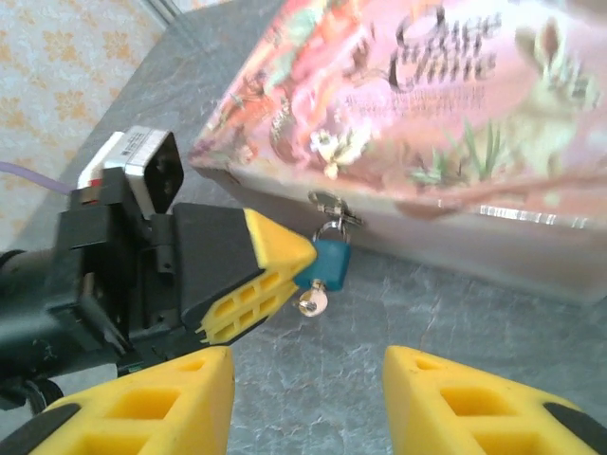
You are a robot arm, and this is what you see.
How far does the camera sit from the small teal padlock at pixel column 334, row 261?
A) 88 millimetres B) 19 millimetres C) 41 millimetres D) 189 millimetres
D
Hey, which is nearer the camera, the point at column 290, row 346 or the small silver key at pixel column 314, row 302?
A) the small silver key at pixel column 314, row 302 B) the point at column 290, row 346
A
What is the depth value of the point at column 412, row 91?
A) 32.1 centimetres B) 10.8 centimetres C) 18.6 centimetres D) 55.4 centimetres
C
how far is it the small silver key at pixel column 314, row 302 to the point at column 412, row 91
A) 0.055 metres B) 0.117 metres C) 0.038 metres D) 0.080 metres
B
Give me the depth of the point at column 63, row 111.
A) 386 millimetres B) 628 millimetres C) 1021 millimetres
B
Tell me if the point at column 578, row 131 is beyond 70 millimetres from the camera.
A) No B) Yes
B
